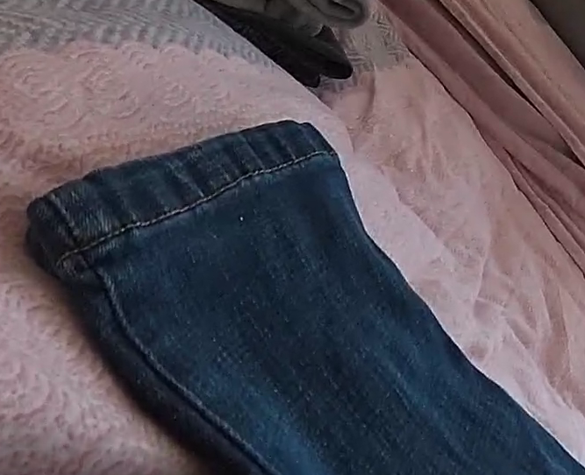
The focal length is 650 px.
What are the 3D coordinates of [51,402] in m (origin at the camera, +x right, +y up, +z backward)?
(-0.042, -0.027, -0.105)

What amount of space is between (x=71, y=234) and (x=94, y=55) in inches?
3.56

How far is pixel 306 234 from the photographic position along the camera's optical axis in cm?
18.3

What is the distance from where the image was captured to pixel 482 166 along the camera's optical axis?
521 mm

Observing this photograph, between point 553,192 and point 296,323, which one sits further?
point 553,192

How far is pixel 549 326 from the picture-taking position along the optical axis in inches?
15.71

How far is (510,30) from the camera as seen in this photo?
66.0 cm

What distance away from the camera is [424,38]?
668 mm

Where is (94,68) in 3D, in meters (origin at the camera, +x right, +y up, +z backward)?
(-0.062, 0.053, -0.193)

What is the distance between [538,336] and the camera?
1.216 feet

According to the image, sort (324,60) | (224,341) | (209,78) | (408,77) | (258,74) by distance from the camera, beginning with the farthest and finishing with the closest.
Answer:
(408,77) > (324,60) > (258,74) > (209,78) > (224,341)

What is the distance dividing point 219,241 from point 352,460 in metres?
0.061

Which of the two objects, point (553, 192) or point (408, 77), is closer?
point (408, 77)

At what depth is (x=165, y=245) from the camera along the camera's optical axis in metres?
0.147

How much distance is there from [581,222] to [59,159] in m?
0.602

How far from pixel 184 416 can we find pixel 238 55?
20.6 centimetres

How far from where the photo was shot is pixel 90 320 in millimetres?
126

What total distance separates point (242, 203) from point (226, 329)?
38 millimetres

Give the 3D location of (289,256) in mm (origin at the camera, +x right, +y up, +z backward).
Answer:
(-1, -5, -174)

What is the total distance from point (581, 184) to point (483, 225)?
0.914 feet

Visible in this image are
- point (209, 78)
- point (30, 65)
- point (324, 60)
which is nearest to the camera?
point (30, 65)

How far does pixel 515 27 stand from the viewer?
2.168 ft
